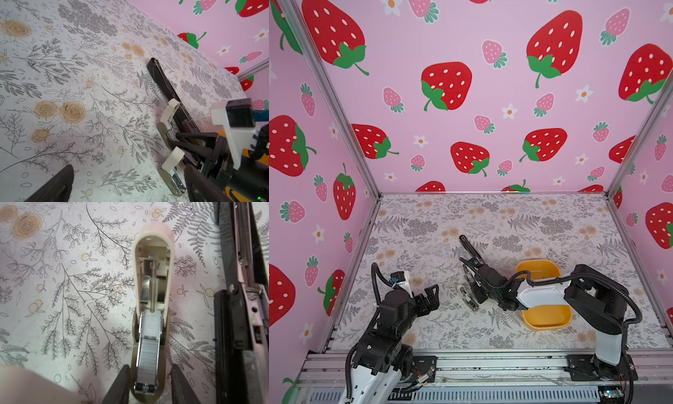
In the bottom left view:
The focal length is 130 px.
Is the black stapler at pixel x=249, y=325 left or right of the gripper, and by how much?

right: 0.065 metres

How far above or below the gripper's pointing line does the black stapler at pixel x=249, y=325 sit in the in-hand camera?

up: 0.034 metres

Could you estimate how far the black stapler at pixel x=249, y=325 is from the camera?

about 0.085 metres

